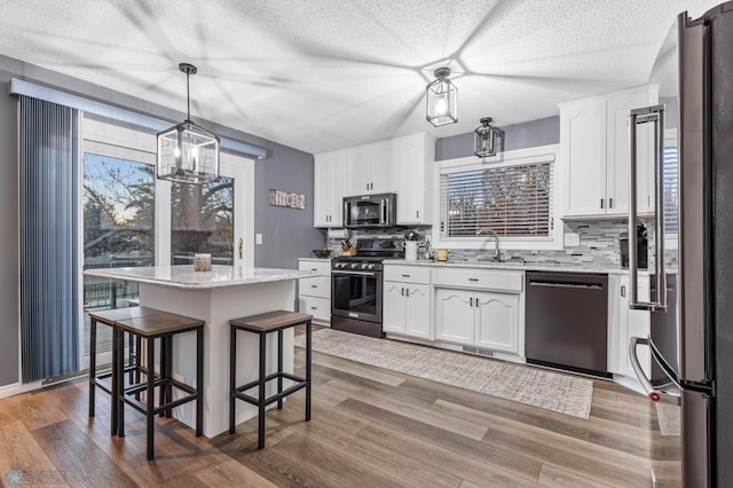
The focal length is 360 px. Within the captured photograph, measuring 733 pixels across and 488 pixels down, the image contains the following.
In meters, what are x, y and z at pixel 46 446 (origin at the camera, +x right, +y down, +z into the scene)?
(-1.67, 1.05, 1.87)

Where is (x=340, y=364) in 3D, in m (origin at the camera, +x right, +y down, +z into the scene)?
(-0.23, 1.06, 3.14)

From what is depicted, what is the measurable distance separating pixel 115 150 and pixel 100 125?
23 cm

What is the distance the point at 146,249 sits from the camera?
338 centimetres

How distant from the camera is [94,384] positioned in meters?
2.12

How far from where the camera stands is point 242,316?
2162mm

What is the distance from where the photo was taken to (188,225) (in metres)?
3.74

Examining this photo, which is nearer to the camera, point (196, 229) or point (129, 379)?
point (129, 379)

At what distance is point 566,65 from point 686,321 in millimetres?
2322

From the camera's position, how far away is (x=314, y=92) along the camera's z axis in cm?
308

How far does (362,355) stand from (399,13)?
2.74 m

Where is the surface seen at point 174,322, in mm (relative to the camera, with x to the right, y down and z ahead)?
(-1062, 434, 1987)

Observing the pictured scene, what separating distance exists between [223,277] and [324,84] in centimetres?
180

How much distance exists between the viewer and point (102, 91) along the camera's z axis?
2986mm

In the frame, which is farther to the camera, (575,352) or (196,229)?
(196,229)

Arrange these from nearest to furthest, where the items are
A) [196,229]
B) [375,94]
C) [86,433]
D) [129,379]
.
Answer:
[86,433]
[129,379]
[375,94]
[196,229]

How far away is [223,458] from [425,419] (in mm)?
1146

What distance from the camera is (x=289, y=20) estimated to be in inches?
82.0

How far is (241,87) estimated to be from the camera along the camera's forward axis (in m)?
3.01

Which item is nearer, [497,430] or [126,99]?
[497,430]

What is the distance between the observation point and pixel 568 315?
2.95 m

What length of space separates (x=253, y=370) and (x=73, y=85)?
2.65m

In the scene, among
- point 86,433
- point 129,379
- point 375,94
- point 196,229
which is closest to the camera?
point 86,433
